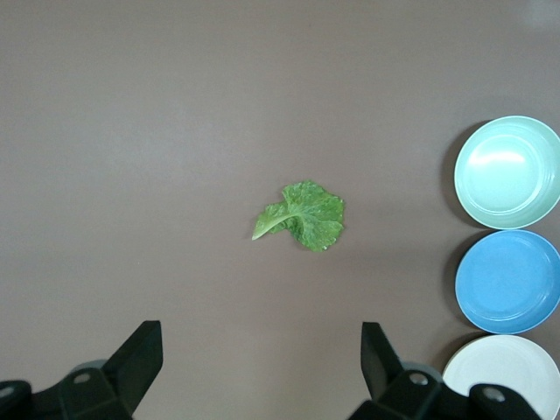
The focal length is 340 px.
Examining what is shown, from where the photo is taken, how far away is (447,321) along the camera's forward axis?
0.65m

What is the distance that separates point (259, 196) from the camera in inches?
24.55

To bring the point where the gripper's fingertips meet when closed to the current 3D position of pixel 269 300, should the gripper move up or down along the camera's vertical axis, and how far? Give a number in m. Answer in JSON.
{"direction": "down", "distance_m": 0.103}

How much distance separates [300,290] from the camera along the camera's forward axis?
2.112 feet

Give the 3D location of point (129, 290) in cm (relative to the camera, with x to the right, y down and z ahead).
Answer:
(-29.5, 14.6, 64.7)

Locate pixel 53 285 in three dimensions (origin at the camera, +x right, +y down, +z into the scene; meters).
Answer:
(-0.441, 0.139, 0.647)

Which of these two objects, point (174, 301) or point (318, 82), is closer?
point (318, 82)

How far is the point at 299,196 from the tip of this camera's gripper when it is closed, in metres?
0.46

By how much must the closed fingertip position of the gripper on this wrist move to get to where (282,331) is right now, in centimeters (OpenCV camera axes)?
(0.9, 16.5, 49.0)

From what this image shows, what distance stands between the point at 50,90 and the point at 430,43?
0.68 meters

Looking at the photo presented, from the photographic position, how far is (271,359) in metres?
0.66

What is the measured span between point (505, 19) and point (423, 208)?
352 millimetres

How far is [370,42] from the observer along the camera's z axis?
589mm

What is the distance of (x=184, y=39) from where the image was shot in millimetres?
590

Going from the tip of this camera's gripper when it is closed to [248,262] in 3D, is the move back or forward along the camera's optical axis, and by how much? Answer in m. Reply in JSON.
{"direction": "forward", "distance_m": 0.474}

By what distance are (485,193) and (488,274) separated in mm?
151

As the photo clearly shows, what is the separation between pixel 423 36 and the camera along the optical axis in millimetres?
586

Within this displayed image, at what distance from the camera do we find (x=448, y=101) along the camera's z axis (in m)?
0.60

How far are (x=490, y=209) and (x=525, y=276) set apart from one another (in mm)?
147

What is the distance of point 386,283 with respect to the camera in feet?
2.10

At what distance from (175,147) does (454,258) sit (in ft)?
1.82

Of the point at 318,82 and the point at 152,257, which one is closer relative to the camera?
the point at 318,82

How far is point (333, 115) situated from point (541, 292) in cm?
50.9

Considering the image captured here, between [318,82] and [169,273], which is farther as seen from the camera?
[169,273]

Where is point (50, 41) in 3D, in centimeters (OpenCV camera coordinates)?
(-40.9, -30.3, 59.2)
